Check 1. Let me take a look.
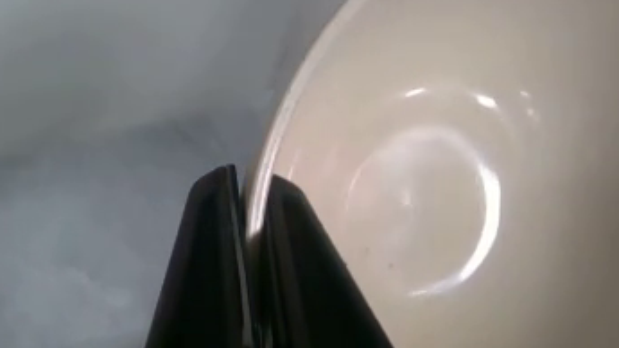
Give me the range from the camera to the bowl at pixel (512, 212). 198 mm
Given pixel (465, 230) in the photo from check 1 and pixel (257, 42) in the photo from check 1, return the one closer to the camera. pixel (465, 230) in the photo from check 1
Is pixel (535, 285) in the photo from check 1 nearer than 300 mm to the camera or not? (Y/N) Y
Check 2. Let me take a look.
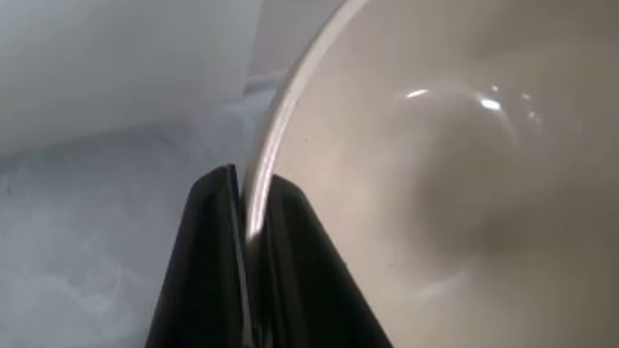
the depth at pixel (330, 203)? 173 mm
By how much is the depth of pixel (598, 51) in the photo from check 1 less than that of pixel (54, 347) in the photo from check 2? 465 mm
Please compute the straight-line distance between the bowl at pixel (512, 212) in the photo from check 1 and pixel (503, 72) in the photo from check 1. 45 mm
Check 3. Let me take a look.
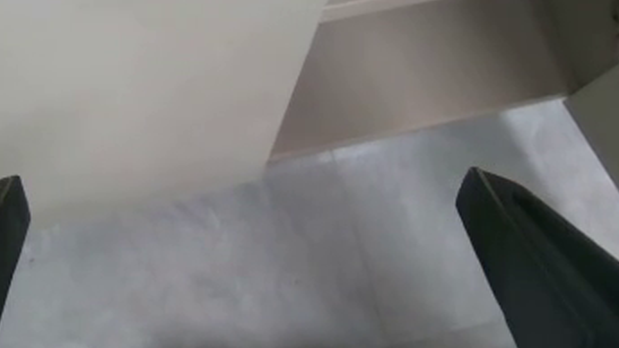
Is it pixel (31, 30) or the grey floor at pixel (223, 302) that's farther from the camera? the grey floor at pixel (223, 302)
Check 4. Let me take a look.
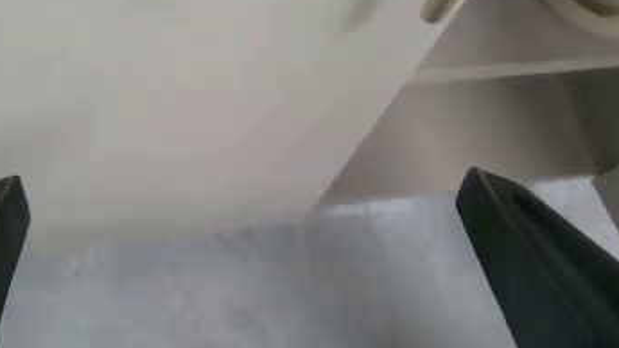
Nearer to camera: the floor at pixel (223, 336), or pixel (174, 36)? pixel (174, 36)
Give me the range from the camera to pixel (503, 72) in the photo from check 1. 182 mm
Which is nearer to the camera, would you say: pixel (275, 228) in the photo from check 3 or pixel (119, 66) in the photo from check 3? pixel (119, 66) in the photo from check 3
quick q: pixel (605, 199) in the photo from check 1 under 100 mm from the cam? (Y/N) N
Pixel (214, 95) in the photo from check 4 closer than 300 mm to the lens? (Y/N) N
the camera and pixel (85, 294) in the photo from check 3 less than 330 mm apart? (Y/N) N
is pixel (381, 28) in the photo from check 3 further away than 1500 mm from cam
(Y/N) N
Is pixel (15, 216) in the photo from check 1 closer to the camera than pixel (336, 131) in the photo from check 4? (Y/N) N
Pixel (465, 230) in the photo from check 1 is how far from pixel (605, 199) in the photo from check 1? 41 mm
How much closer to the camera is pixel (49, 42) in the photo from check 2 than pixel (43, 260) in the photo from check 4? 325 mm
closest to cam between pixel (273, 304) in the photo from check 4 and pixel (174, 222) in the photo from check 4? pixel (174, 222) in the photo from check 4
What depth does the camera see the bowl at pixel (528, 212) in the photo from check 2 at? 195 mm
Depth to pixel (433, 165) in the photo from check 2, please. 189 mm
